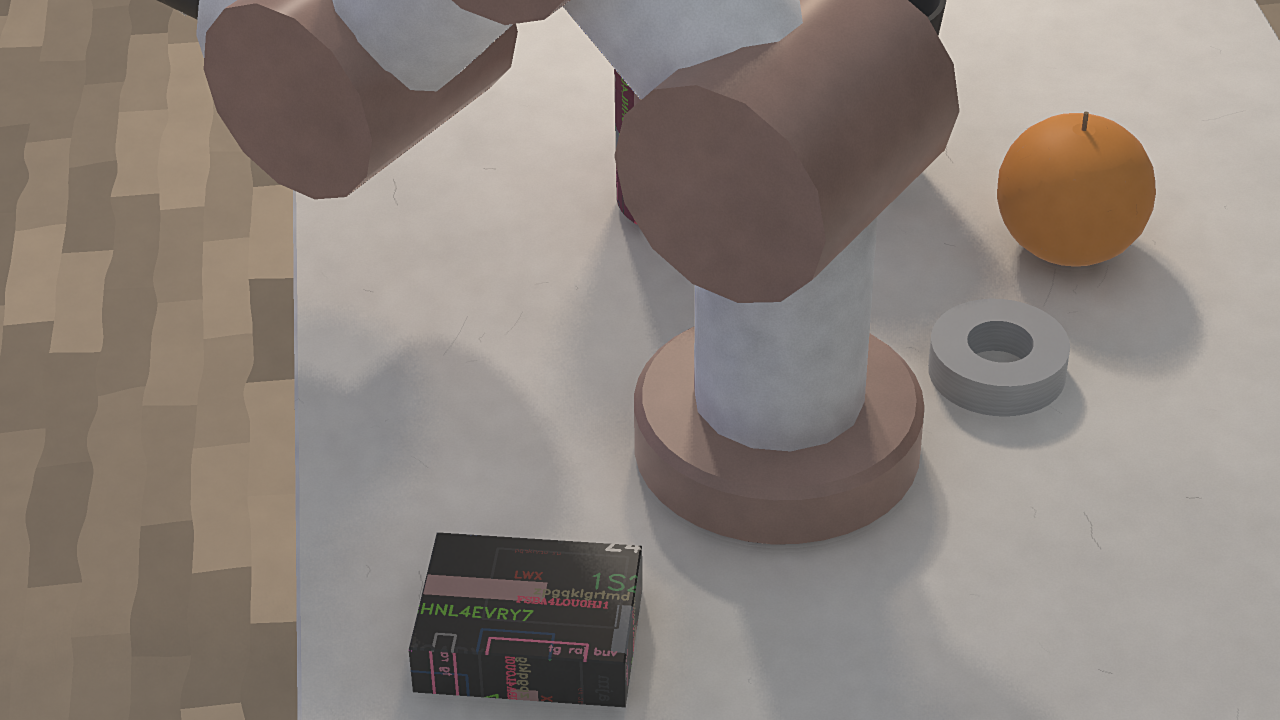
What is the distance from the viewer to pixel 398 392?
1148 mm

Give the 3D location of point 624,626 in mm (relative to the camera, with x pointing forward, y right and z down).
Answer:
(989, -6, 112)

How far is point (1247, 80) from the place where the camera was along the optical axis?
1.35 m

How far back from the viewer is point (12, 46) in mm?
2634

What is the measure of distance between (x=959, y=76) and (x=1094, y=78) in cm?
7.7

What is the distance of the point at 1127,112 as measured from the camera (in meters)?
1.33

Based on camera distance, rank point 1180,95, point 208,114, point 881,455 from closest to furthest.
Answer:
point 881,455, point 1180,95, point 208,114

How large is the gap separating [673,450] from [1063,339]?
0.702ft

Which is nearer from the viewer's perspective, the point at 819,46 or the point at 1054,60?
the point at 819,46

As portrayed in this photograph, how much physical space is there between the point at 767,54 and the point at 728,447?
19.7cm

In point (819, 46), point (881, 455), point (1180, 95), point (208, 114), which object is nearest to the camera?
point (819, 46)

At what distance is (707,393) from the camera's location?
3.498 feet

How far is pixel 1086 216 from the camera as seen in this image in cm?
117.4

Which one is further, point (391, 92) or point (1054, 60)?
point (1054, 60)

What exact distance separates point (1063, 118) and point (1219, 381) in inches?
6.17

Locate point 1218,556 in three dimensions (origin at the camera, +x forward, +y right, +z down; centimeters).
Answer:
(105.7, 25.9, 8.8)

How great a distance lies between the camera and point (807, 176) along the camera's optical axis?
92.8 cm

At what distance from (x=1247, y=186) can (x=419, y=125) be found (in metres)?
0.46

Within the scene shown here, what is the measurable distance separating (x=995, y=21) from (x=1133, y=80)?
9.7 cm

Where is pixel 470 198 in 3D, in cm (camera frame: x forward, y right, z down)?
(127.2, -9.1, -8.7)

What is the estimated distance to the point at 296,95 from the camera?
3.571 ft

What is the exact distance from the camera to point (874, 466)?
41.49 inches
